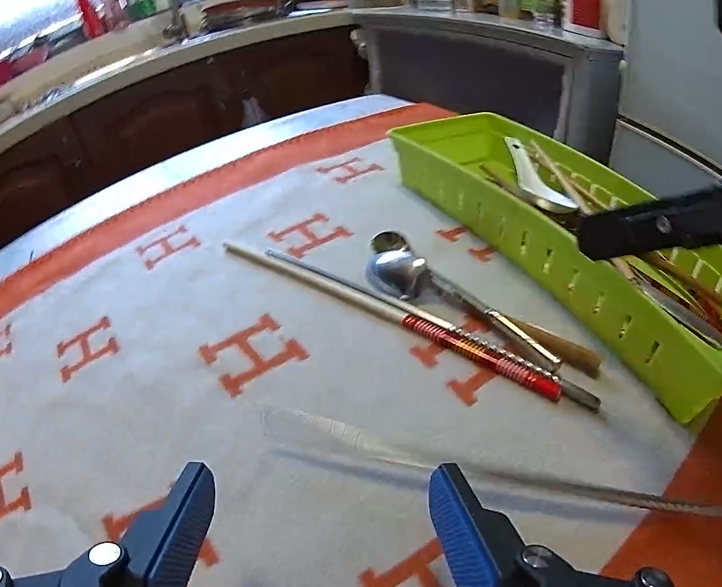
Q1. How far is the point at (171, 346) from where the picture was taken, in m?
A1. 0.234 meters

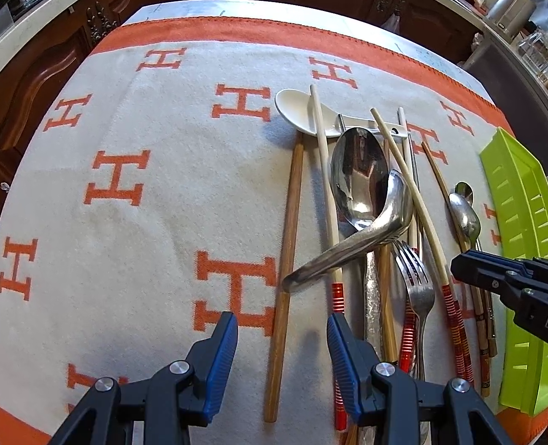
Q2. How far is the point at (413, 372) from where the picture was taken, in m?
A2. 0.130 meters

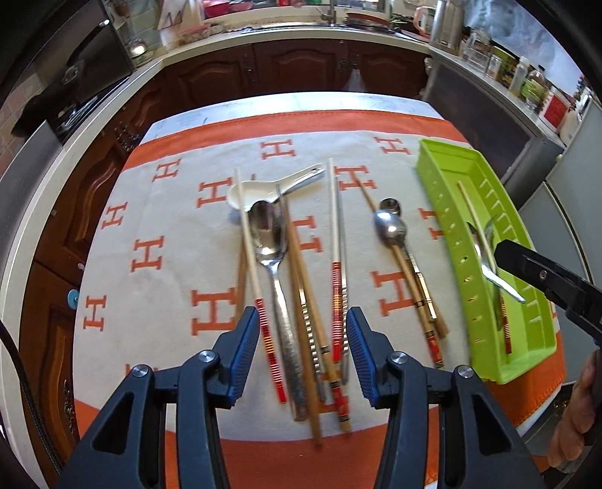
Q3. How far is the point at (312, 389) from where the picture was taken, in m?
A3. 0.166 meters

